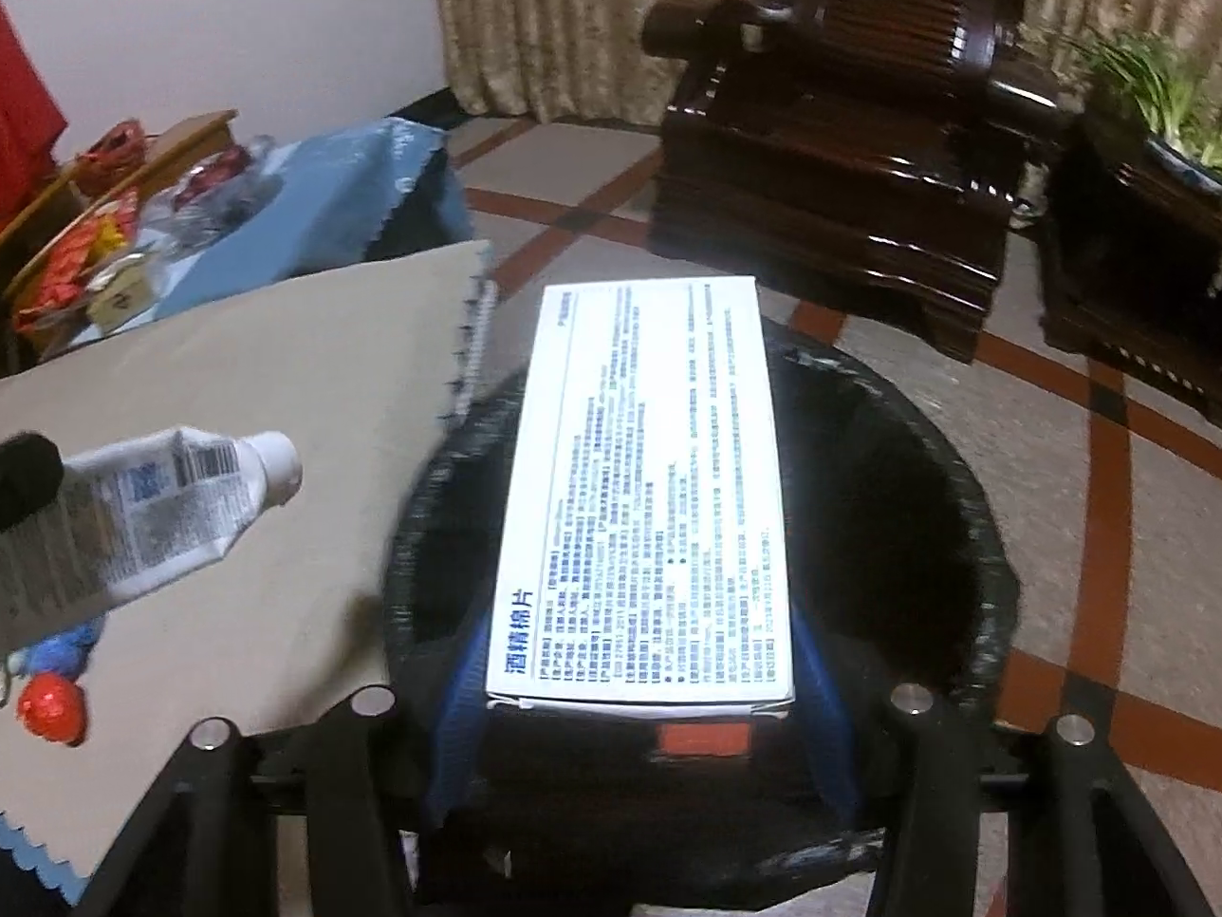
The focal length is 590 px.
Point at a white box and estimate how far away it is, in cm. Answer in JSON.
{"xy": [651, 494], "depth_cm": 11.0}
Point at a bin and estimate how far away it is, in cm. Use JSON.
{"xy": [973, 513], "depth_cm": 27.7}
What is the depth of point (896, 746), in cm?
6.7
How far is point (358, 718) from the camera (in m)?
0.07
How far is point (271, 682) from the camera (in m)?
0.27
